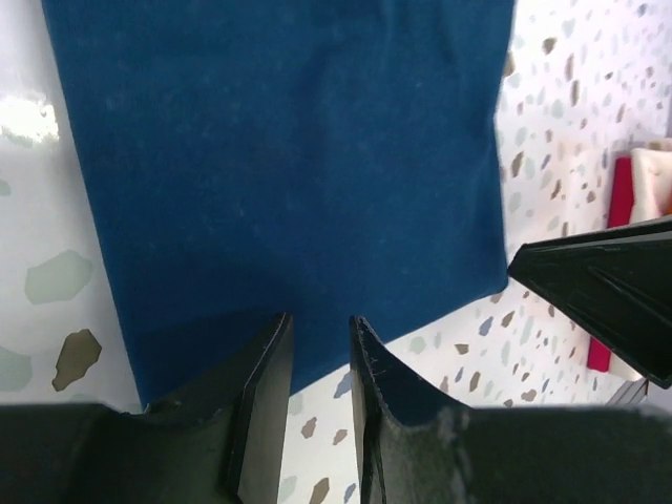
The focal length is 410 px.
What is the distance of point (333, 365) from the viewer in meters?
0.201

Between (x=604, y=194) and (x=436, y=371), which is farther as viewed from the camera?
(x=604, y=194)

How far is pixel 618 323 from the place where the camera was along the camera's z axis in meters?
0.185

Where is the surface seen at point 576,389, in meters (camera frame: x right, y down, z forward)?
(0.266, 0.152, 0.460)

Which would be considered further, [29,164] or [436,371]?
[436,371]

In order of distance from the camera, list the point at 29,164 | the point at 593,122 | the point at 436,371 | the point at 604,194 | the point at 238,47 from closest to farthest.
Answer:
1. the point at 29,164
2. the point at 238,47
3. the point at 436,371
4. the point at 593,122
5. the point at 604,194

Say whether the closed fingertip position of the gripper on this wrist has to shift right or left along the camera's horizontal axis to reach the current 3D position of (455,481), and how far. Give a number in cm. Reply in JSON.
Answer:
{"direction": "right", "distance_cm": 1.7}

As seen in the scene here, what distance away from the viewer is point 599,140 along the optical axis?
38.7cm

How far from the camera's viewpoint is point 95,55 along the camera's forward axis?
0.117 m

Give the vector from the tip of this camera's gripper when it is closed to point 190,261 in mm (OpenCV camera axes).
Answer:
(-47, -22, -1)

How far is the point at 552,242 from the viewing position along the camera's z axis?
0.695 ft

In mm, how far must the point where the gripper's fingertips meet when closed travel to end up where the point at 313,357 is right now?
49

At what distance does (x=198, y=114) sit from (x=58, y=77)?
4.1 centimetres

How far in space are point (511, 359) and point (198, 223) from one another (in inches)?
11.44

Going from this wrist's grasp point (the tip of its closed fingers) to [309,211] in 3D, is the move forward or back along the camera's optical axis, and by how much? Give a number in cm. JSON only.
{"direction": "forward", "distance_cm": 2.9}

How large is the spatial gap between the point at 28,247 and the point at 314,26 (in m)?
0.129

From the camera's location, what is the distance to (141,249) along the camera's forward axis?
0.136 m

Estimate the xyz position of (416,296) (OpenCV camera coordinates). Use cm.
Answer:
(4.2, 2.3, 23.2)

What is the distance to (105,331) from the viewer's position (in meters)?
0.138

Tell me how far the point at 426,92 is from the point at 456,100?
0.085 feet

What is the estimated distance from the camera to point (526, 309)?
1.127 feet

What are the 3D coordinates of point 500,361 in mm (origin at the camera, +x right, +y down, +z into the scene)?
(126, 85, 327)

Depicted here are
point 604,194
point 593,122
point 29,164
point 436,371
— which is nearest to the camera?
point 29,164

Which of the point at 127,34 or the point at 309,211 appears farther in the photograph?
the point at 309,211

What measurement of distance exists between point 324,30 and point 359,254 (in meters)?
0.099

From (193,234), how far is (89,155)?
4.1cm

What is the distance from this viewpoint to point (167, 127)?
0.444 ft
